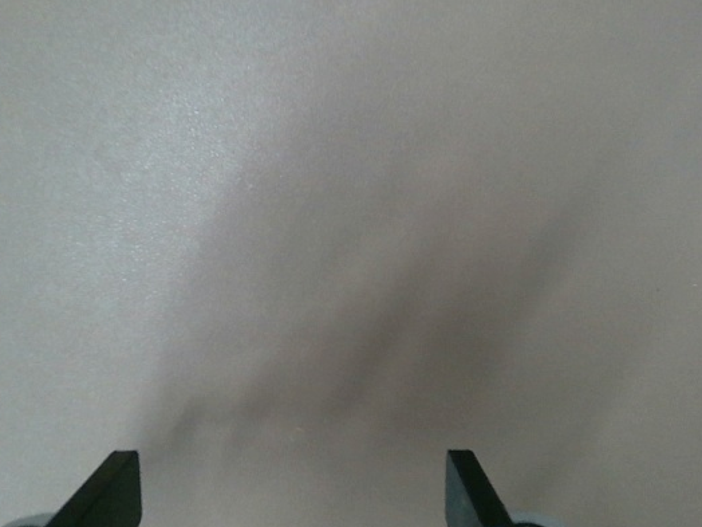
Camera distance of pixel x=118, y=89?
approximately 171 mm
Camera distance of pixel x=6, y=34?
approximately 164 mm
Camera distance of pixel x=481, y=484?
approximately 129 mm
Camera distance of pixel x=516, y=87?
approximately 188 mm
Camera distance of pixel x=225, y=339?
approximately 184 mm
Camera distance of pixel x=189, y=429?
approximately 185 mm
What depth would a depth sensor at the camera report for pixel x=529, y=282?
approximately 196 mm
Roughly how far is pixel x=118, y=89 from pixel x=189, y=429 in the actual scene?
approximately 121 mm
